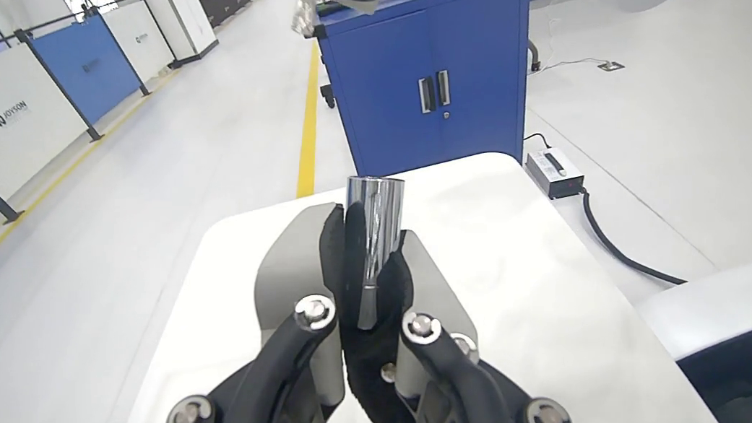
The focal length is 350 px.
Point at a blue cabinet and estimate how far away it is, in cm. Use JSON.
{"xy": [435, 67], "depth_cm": 105.1}
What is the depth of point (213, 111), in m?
3.259
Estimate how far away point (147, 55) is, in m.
4.680
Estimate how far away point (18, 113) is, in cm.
272.4
